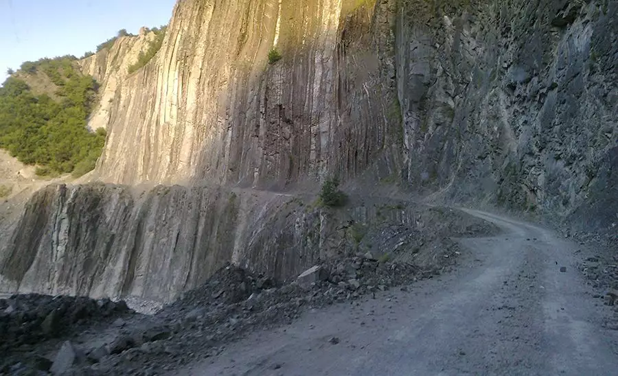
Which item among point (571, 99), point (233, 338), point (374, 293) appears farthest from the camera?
point (571, 99)

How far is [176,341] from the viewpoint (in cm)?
620

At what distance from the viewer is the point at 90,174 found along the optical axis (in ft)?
155

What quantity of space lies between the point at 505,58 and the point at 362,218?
373 inches

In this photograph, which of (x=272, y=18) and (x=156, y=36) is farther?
(x=156, y=36)

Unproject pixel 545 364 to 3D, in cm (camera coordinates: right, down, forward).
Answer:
(239, 179, 446)

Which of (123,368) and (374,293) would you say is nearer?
(123,368)

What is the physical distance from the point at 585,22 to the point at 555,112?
291cm

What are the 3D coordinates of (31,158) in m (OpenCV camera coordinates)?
(-34.94, -3.77, 55.56)

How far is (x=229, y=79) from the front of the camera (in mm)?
36906

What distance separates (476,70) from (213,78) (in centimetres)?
2345

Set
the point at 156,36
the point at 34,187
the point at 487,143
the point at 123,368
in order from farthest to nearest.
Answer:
the point at 156,36 > the point at 34,187 > the point at 487,143 > the point at 123,368

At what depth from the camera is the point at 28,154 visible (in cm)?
5566

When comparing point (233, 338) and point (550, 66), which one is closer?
point (233, 338)

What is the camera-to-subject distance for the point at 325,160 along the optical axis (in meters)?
29.4

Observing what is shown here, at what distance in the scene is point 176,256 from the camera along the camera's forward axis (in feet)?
95.6

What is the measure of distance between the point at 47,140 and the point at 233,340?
60501mm

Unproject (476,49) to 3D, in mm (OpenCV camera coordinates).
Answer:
(8376, -6903, 21984)

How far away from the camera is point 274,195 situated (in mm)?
28266

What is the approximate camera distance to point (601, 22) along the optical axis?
12.6m

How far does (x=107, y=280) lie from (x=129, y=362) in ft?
92.4

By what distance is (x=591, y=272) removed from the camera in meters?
8.22

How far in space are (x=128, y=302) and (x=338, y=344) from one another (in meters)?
24.6
